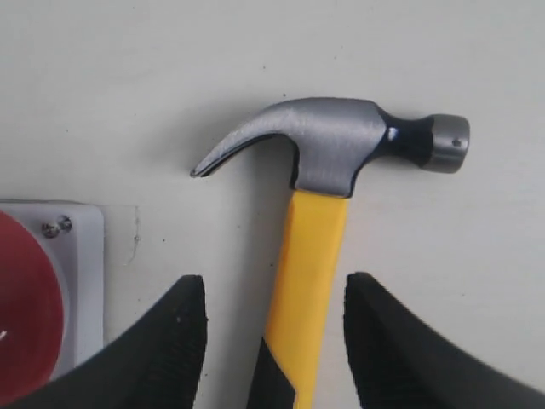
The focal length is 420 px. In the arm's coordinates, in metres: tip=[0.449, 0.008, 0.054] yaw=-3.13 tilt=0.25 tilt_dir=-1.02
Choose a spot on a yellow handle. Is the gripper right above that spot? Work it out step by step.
Yellow handle: pixel (311, 256)
Where the gripper would land: (290, 249)
Error right in the image ≈ 0.009 m
Error up in the image ≈ -0.002 m
Image right, in the arm's axes = (cos(yaw), sin(yaw)) = (cos(-3.13), sin(-3.13)) = (-1.000, -0.012)
Image up, in the arm's axes = (-sin(yaw), cos(yaw)) = (0.012, -1.000)
Move = error right · image right + error up · image up = 0.009 · (-1.000, -0.012) + (-0.002) · (0.012, -1.000) = (-0.009, 0.002) m
Target = tip + move = (0.449, 0.008) + (-0.009, 0.002) = (0.440, 0.010) m
Distance to move = √((-0.009)² + 0.002²) = 0.009 m
Lined up (within 0.02 m)? 0.009 < 0.02, so yes
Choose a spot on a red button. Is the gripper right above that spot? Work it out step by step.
Red button: pixel (25, 290)
Where the gripper would land: (290, 249)
Error right in the image ≈ -0.101 m
Error up in the image ≈ -0.015 m
Image right, in the arm's axes = (cos(yaw), sin(yaw)) = (cos(-3.13), sin(-3.13)) = (-1.000, -0.012)
Image up, in the arm's axes = (-sin(yaw), cos(yaw)) = (0.012, -1.000)
Move = error right · image right + error up · image up = -0.101 · (-1.000, -0.012) + (-0.015) · (0.012, -1.000) = (0.101, 0.016) m
Target = tip + move = (0.449, 0.008) + (0.101, 0.016) = (0.550, 0.024) m
Distance to move = √(0.101² + 0.016²) = 0.102 m
Lined up (within 0.02 m)? 0.102 ≥ 0.02, so no
